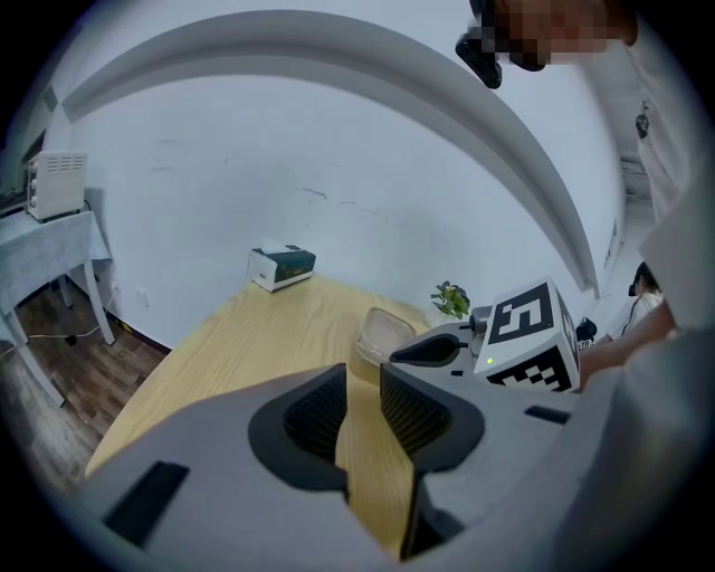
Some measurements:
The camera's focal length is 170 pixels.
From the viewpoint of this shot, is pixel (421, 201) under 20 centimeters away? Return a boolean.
False
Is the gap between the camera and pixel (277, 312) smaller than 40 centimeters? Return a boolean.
True
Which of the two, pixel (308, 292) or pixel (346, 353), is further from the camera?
Pixel (308, 292)
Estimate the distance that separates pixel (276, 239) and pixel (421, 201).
48 centimeters
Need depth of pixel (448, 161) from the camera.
46 centimeters
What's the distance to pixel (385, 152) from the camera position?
43 centimeters
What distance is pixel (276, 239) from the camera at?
49 centimeters
